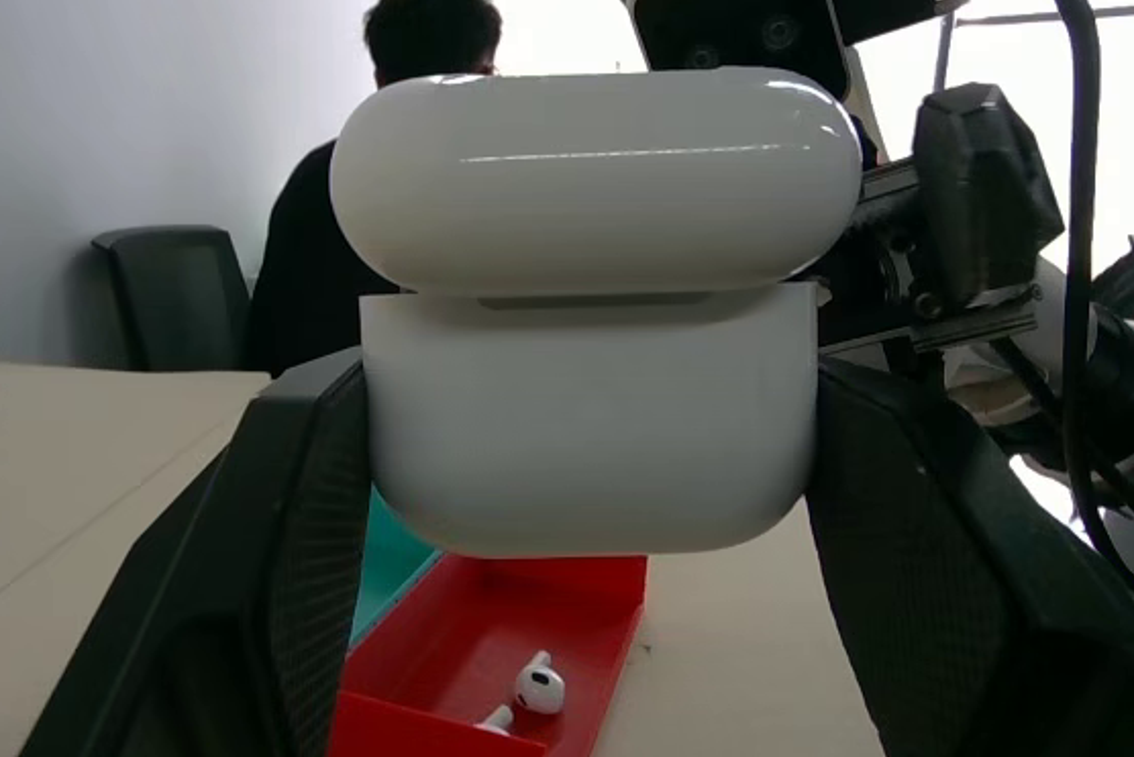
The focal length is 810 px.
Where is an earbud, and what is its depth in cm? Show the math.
Pixel: (539, 688)
Endpoints: (536, 713), (545, 652)
Size in the image = √((545 - 536)² + (713 - 652)²) = 62 px
True size ≈ 2.4 cm
Depth = focal length · true size / size in the image = 810 · 2.4 / 62 = 31.4 cm
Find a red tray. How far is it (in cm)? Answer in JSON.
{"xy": [439, 664], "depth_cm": 32.4}
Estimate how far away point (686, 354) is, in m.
0.085
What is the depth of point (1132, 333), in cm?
28.0
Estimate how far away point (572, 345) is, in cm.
8.6
